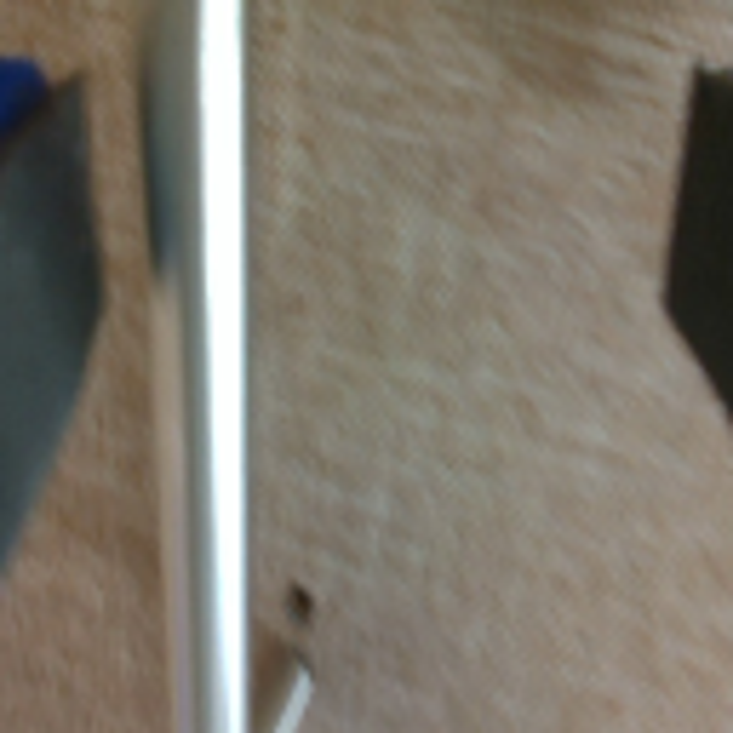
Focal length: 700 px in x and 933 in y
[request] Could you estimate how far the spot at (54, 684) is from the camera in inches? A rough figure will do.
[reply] 6
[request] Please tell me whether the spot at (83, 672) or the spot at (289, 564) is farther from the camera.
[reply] spot at (83, 672)
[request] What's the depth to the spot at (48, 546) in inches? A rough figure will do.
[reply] 5
